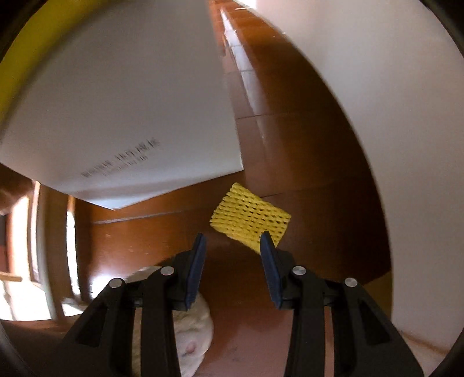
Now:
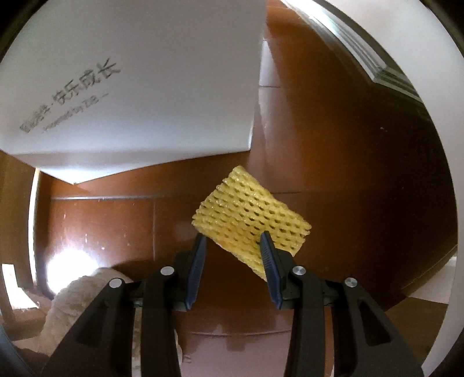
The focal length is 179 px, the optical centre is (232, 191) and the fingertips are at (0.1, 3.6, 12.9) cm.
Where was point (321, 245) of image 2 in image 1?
[299, 227]
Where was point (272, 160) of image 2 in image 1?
[260, 173]
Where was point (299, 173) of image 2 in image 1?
[280, 179]
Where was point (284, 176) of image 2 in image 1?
[269, 183]
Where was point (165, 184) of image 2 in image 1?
[187, 202]
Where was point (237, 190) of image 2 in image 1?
[236, 198]
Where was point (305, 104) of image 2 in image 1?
[285, 124]
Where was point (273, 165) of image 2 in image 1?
[261, 176]
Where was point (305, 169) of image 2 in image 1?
[285, 175]
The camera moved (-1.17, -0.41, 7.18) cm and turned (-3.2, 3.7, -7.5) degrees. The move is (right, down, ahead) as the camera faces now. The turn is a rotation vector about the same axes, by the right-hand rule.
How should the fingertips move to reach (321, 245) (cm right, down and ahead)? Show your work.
In image 1: (299, 227)
Lens distortion: too large to triangulate
Estimated depth ≈ 14.2 cm
Right of the camera ≈ 8.0 cm
Down from the camera ≈ 4.9 cm
Offset = (right, down, depth) − fingertips = (8.0, 4.9, 14.2) − (0.1, 3.6, 12.9) = (7.9, 1.3, 1.3) cm
Is that point where the fingertips would close? no
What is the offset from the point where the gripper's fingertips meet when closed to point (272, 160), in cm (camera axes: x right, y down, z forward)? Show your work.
In image 1: (260, 173)
Lens distortion: small
Without the rotation = (260, 173) rotated by (3.2, -3.7, 7.5) degrees = (251, 166)
Parallax in x = 251 − 272 = -21 px
Pixels from centre = 251 − 232 = 19 px
Depth = (focal length × move right − pixels from centre × move ahead) / parallax = (179 × (-1.17) − 19 × 7.18) / (-21) = (-209.43 − 136.42) / (-21) = -345.85 / (-21) = 16.5 cm
Right of the camera = (x − centre x) × depth / focal length = (272 − 232) × 16.5 / 179 = 3.7 cm
Down from the camera = (y − centre y) × depth / focal length = (160 − 191) × 16.5 / 179 = -2.9 cm
Offset = (right, down, depth) − fingertips = (3.7, -2.9, 16.5) − (0.1, 3.6, 12.9) = (3.6, -6.5, 3.6) cm
Is that point where the fingertips would close? no
